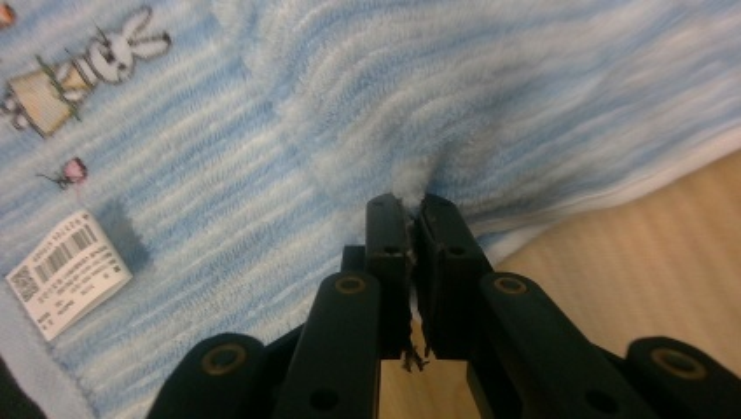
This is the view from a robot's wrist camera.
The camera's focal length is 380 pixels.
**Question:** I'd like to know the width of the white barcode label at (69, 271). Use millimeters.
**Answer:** Approximately 41 mm

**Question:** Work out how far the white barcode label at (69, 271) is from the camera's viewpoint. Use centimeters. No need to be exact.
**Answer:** Approximately 14 cm

